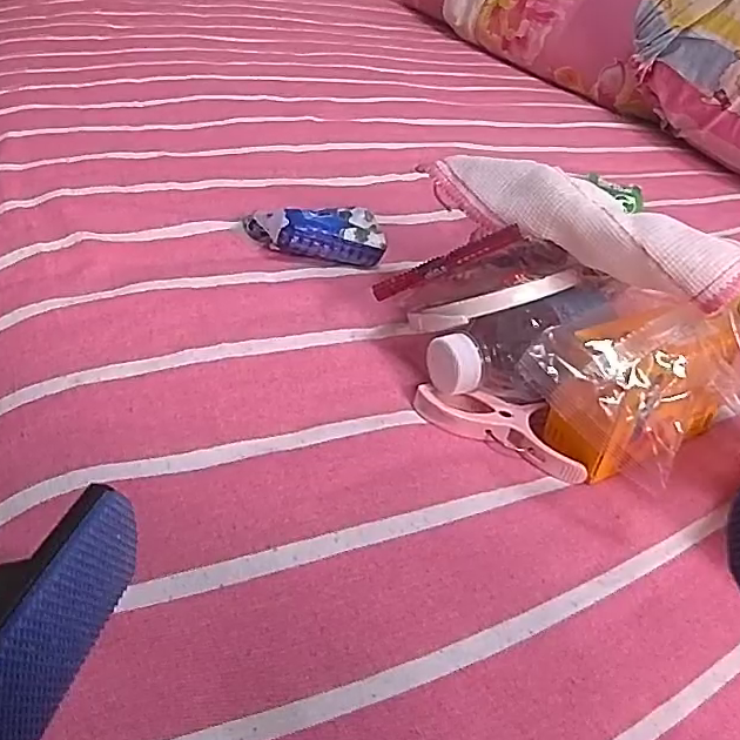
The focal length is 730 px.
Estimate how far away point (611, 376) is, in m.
0.345
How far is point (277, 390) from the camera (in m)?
0.366
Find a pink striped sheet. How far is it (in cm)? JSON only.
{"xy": [407, 699], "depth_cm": 23.4}
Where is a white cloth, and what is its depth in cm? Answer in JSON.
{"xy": [647, 248], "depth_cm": 33.4}
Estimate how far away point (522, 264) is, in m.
0.381
